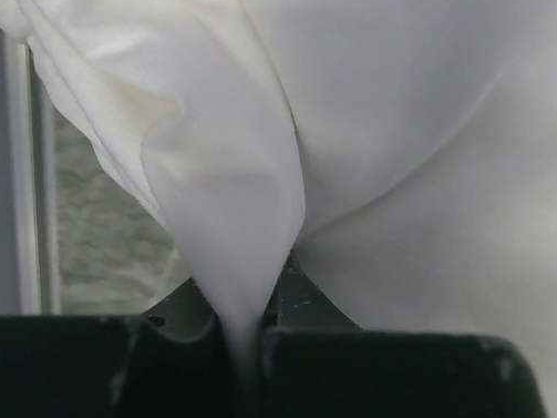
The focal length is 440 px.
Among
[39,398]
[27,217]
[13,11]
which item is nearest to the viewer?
[39,398]

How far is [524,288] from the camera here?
13.2 centimetres

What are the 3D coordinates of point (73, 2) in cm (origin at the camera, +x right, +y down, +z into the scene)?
(-6.1, -6.2, 12.6)

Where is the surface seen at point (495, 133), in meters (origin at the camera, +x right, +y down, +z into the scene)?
(0.063, -0.022, 0.124)

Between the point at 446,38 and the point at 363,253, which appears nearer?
the point at 446,38

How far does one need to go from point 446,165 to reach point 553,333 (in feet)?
0.206

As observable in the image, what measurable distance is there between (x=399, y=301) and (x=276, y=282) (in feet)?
0.202

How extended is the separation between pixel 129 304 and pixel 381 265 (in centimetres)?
10.4

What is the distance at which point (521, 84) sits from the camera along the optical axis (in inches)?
4.66

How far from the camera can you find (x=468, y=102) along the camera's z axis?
0.395 ft

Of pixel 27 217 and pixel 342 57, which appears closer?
pixel 342 57

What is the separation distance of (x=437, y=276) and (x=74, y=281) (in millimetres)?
142

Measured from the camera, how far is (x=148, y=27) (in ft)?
0.396

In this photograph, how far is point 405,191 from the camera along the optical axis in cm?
13.3

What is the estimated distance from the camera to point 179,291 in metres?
0.096

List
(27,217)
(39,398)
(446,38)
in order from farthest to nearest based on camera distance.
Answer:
1. (27,217)
2. (446,38)
3. (39,398)

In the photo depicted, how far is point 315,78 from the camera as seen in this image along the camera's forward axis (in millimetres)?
125

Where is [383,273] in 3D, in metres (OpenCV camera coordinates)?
(0.035, 0.021, 0.143)

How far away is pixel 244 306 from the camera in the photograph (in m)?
0.086

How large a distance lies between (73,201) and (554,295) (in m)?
0.171

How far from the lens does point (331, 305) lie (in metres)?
0.087

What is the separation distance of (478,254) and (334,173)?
51mm
